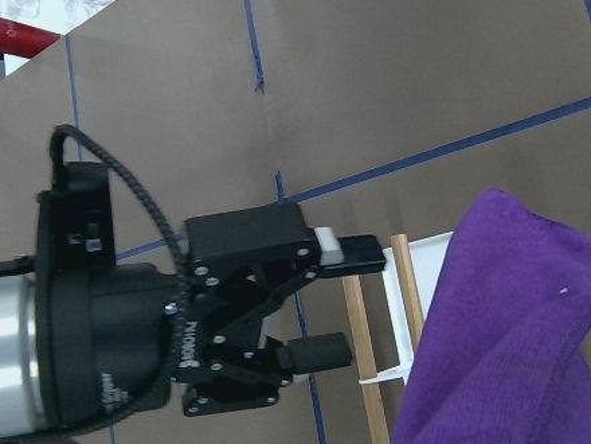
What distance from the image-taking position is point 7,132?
120.7cm

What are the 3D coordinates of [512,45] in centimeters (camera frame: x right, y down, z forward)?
(21.6, -17.6, 60.2)

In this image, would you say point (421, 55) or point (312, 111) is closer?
point (421, 55)

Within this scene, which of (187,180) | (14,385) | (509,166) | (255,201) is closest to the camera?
(14,385)

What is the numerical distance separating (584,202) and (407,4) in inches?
11.42

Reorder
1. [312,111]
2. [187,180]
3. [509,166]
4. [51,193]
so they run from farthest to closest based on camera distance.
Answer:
[187,180]
[312,111]
[509,166]
[51,193]

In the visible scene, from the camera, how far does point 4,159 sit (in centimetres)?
120.8

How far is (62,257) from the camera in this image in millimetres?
334

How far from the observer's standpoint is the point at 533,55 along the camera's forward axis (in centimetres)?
58.9

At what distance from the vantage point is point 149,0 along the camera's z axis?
0.95m

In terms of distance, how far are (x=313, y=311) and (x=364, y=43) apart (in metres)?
0.32

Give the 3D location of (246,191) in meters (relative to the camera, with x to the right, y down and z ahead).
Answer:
(-0.064, -0.040, 0.823)

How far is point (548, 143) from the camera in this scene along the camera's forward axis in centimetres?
57.9

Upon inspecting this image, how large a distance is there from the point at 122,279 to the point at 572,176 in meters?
0.42

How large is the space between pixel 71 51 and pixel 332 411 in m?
0.75

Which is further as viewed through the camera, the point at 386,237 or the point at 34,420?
the point at 386,237

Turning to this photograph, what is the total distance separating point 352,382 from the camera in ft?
2.35

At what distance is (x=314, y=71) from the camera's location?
75.5cm

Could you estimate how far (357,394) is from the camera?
0.71 metres

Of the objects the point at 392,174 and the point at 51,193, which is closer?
the point at 51,193

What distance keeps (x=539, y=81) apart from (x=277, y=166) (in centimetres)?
33.7

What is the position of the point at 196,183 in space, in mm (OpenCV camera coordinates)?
(-138, -54, 882)

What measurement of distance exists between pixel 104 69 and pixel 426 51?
58.1cm
